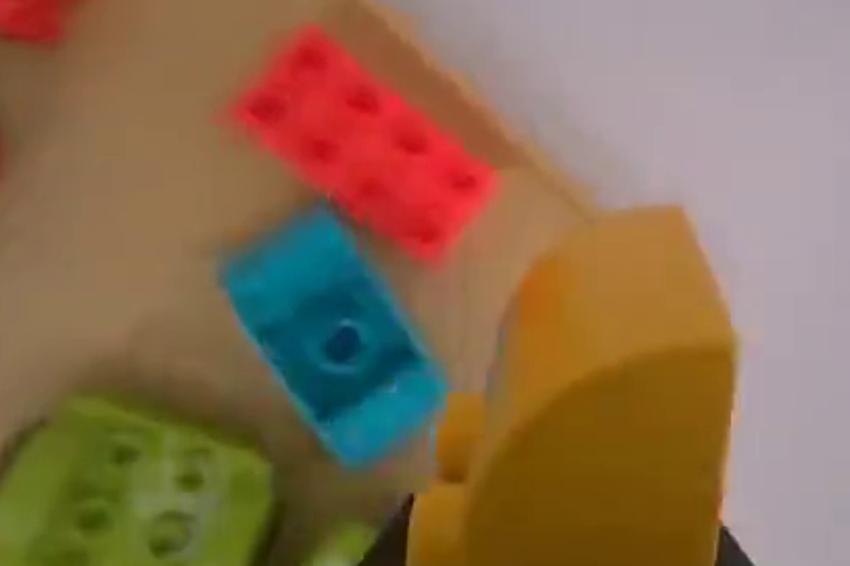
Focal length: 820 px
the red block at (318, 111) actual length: 63 mm.
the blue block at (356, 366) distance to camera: 201 mm.
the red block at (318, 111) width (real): 31 mm.
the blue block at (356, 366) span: 61 mm.
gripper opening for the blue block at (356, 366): 33 mm.
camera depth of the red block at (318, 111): 207 mm.
